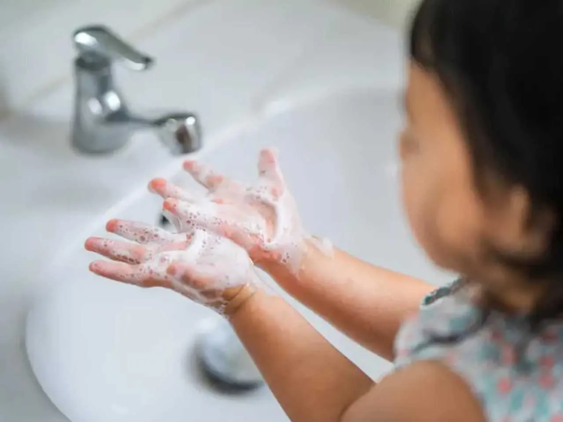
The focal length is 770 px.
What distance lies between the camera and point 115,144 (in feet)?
2.36

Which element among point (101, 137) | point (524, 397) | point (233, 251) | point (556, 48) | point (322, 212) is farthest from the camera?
point (322, 212)

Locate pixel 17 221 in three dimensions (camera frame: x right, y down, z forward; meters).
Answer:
(-0.22, 0.01, 0.64)

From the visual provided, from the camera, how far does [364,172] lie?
2.89 ft

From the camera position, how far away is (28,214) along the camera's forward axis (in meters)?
0.65

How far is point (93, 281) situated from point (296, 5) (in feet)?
1.40

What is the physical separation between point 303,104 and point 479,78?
0.51 meters

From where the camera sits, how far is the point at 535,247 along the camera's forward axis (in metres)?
0.35

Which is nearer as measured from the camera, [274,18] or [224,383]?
[224,383]

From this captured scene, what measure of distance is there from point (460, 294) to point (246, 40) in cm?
47

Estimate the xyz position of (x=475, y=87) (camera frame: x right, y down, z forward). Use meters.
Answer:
(0.08, -0.05, 0.33)

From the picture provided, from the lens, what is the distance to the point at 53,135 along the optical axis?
728mm

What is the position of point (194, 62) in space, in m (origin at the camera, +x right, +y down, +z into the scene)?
(-0.09, -0.16, 0.82)

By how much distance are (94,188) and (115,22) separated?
0.21 meters

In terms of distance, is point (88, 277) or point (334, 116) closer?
point (88, 277)

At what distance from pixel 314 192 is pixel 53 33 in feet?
1.04

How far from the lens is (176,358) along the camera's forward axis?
29.7 inches

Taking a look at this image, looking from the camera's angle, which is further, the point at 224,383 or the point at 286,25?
the point at 286,25

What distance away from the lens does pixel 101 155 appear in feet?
2.36

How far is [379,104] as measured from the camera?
34.0 inches

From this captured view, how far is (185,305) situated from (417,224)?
0.41 metres

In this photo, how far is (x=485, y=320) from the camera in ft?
1.44

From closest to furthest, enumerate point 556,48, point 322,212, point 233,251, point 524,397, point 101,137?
point 556,48 < point 524,397 < point 233,251 < point 101,137 < point 322,212
